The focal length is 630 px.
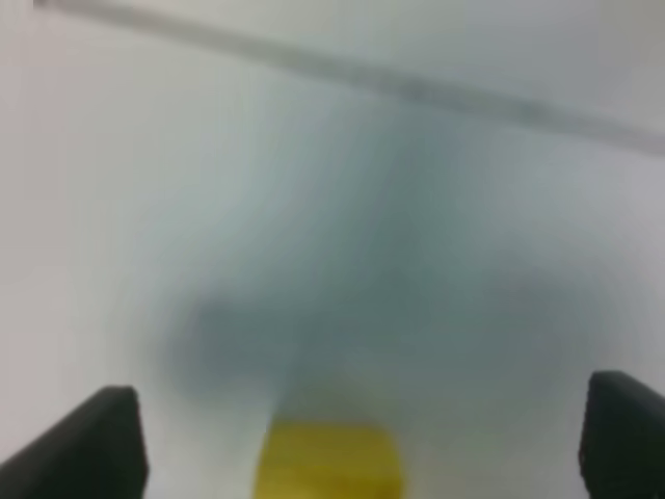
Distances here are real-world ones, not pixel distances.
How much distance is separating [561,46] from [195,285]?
0.14m

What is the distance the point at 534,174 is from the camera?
0.21 meters

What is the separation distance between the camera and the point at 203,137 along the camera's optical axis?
20.2cm

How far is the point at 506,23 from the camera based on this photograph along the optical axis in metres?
0.20

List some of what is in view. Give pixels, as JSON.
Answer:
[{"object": "yellow cube", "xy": [330, 464]}]

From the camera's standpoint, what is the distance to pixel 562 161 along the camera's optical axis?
211 millimetres

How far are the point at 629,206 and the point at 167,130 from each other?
15.3cm

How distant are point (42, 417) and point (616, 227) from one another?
196mm

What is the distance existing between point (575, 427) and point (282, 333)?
10.4 cm

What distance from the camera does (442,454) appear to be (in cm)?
21.3

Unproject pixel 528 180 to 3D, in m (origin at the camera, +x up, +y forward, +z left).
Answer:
(0.023, 0.210, -0.064)

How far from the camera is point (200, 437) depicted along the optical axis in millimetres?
207

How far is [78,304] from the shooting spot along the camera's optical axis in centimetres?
20.2

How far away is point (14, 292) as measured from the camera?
20.0cm

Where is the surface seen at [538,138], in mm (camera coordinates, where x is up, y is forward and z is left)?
(37, 209, -67)
